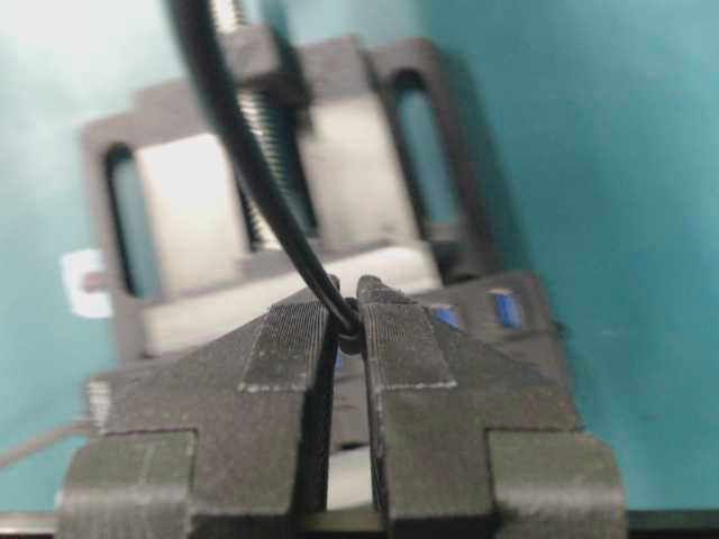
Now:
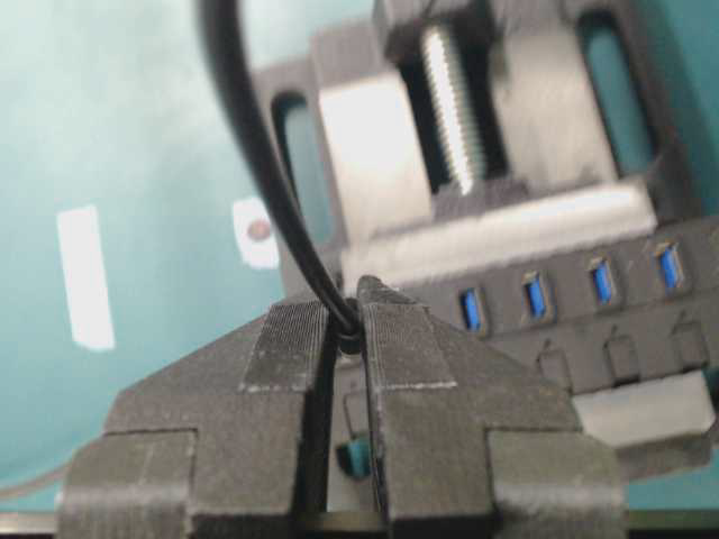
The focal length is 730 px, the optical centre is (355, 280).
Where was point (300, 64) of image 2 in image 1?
[126, 119]
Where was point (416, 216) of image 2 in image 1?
[229, 273]
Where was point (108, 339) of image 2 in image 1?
out of view
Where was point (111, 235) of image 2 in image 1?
out of view
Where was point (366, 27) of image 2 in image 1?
[187, 87]
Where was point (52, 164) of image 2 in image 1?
out of view
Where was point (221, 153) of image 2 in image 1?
[52, 205]
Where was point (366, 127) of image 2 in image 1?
[185, 185]
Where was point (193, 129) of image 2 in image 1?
[24, 181]
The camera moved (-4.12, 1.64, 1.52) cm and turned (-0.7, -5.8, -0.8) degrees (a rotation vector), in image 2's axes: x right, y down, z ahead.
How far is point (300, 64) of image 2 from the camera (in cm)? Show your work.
Same point in image 1: (126, 119)
Lens distortion: small
With the camera's turn undone = (126, 119) rotated by (0.7, 5.8, 0.8) degrees = (207, 111)
Disparity in x = 207 − 300 = -93 px
Pixels from centre = 207 − 355 = -148 px
Depth = (focal length × move right − pixels from centre × move ahead) / disparity = (730 × (-4.12) − (-148) × 1.52) / (-93) = (-3007.6 − (-224.96)) / (-93) = -2782.64 / (-93) = 29.9 cm
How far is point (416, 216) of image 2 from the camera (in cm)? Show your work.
Same point in image 1: (229, 273)
Lens distortion: small
With the camera's turn undone = (229, 273) rotated by (0.7, 5.8, 0.8) degrees = (304, 263)
Disparity in x = 304 − 416 = -112 px
Pixels from centre = 304 − 355 = -51 px
Depth = (focal length × move right − pixels from centre × move ahead) / disparity = (730 × (-4.12) − (-51) × 1.52) / (-112) = (-3007.6 − (-77.52)) / (-112) = -2930.08 / (-112) = 26.2 cm
